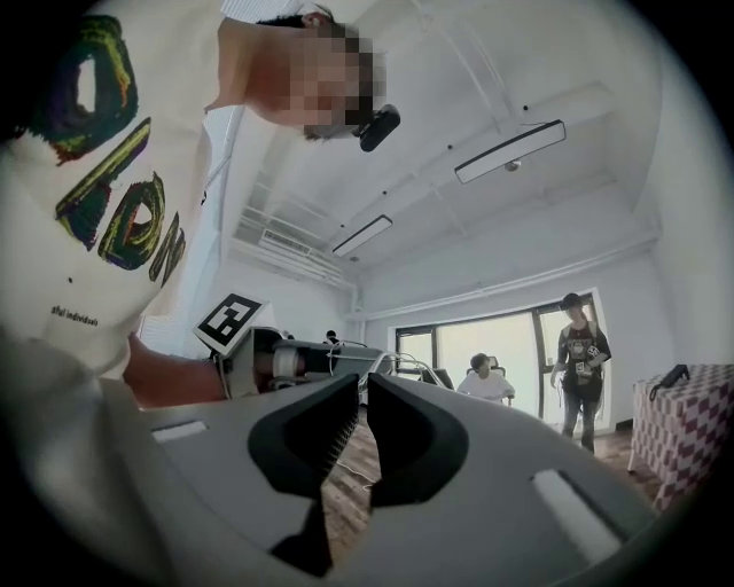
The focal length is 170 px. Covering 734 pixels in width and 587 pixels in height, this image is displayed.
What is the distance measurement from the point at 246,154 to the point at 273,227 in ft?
6.679

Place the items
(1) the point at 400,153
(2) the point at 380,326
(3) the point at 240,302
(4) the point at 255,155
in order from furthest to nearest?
(2) the point at 380,326 > (1) the point at 400,153 > (4) the point at 255,155 > (3) the point at 240,302

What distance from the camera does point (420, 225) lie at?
2.865 m

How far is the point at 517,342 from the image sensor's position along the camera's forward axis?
2113mm

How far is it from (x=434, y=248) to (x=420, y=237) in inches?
12.83

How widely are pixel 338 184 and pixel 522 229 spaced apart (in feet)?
9.444

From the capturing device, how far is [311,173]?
7.011ft

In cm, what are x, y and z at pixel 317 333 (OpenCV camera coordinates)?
(-111.0, 91.7, 376.3)

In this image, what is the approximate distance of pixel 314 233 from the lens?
3397mm

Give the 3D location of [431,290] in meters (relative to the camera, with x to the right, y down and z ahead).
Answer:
(1.143, -0.028, 2.946)

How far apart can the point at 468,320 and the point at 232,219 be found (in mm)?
4201

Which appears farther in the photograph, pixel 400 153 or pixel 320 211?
pixel 320 211

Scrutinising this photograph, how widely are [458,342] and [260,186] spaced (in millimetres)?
4176

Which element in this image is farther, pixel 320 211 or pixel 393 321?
pixel 393 321

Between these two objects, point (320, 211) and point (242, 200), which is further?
point (320, 211)

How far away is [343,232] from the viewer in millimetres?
3314

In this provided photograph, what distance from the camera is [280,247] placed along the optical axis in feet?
10.853

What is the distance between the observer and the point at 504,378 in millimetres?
1538

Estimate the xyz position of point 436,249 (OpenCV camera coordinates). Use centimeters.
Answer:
(130.5, -80.4, 308.1)

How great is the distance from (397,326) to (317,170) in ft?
10.132

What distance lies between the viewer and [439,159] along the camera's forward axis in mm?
1824

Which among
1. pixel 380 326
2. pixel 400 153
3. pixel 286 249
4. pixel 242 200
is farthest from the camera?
pixel 380 326

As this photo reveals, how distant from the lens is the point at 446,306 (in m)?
2.887
